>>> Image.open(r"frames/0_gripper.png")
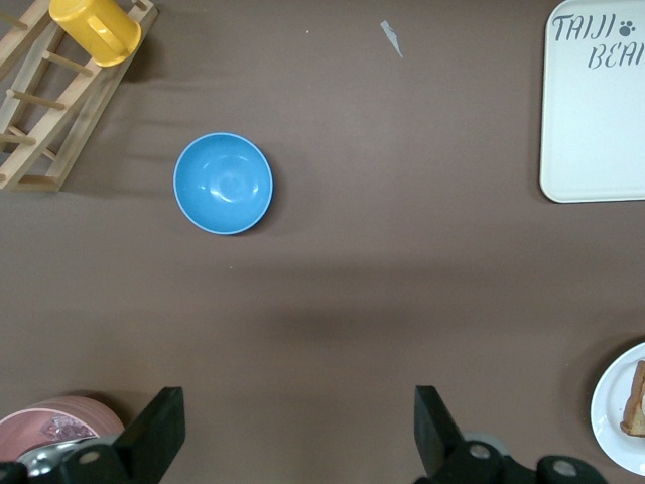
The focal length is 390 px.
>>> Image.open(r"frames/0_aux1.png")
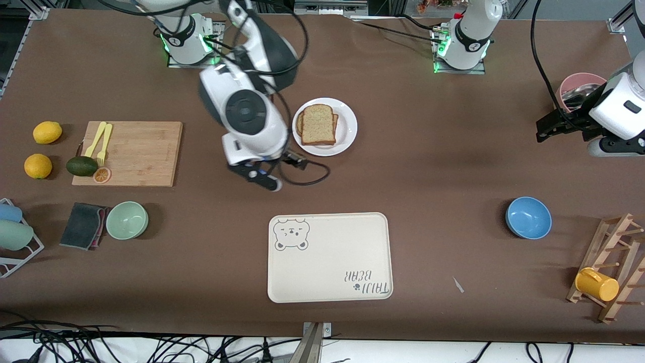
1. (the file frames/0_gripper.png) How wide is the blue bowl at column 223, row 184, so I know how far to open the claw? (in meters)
0.136
